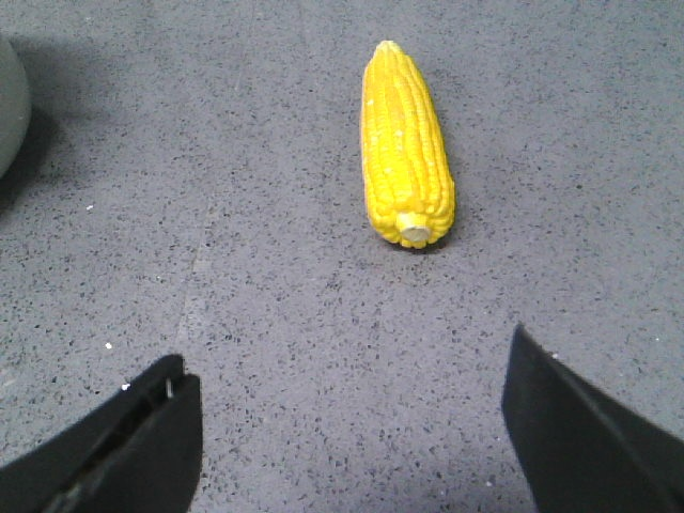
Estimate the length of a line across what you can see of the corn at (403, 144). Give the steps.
Actual size ≈ 4.8 cm
Opposite edges: (362, 148), (443, 141)
Apparent size = sqrt((443 - 362)^2 + (148 - 141)^2) = 81 px
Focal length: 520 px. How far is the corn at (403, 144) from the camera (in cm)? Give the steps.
Depth = focal length * actual size / apparent size = 520 * 4.8 / 81 = 30.8 cm
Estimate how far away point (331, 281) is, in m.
0.305
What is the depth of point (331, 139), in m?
0.376
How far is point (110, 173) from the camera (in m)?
0.367
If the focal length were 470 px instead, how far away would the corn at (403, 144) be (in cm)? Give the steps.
Depth = focal length * actual size / apparent size = 470 * 4.8 / 81 = 27.9 cm
